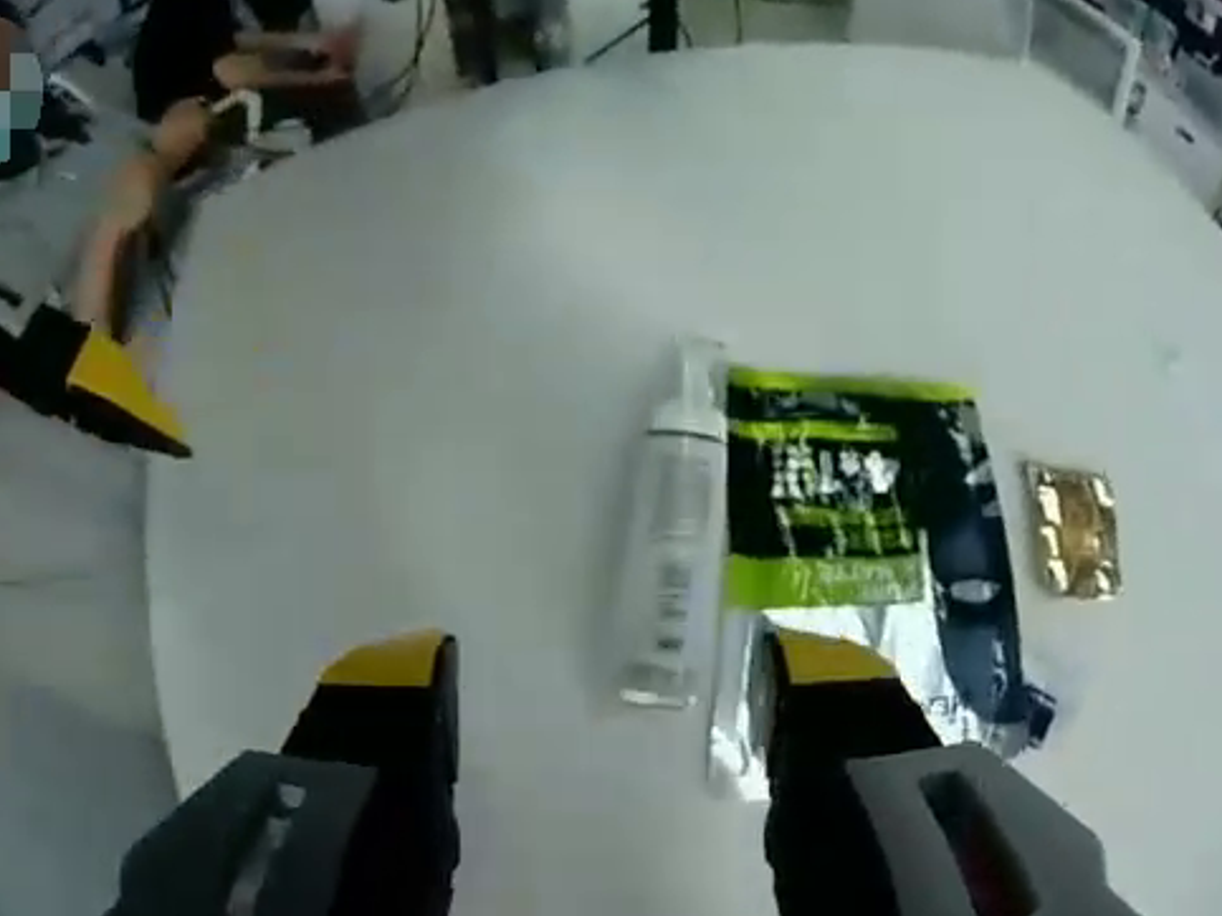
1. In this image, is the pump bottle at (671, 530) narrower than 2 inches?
yes
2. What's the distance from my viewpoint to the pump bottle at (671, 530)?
Somewhere near 0.153 metres.
